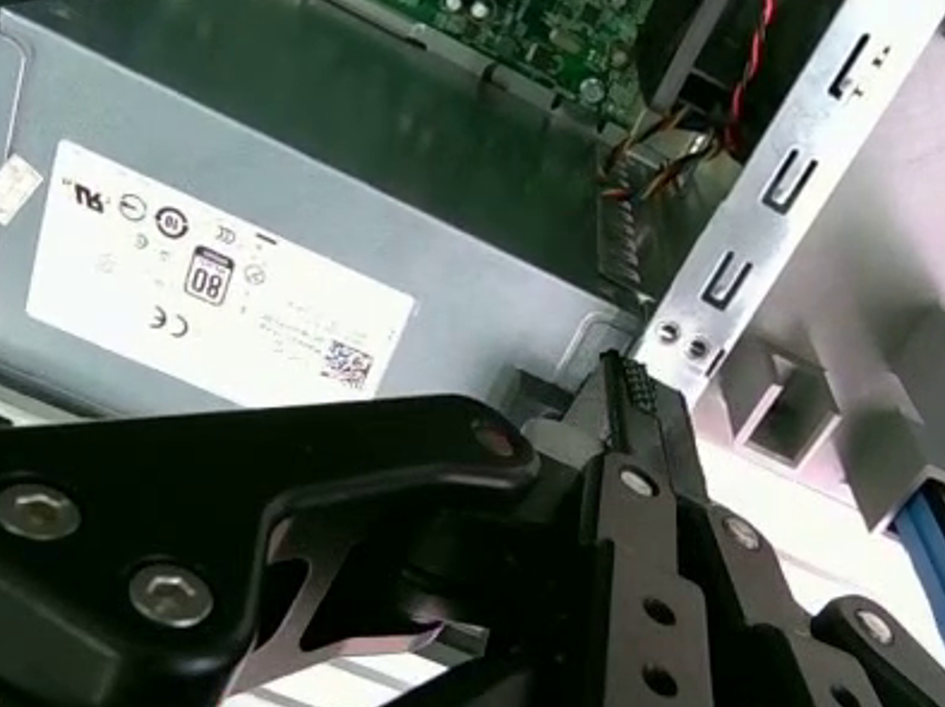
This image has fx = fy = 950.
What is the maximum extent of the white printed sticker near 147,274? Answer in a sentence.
I'd say 7.7 cm.

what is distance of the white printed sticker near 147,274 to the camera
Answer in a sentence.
I'd estimate 20.3 cm.

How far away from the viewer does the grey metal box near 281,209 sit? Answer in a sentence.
It's roughly 19.5 cm from the lens.

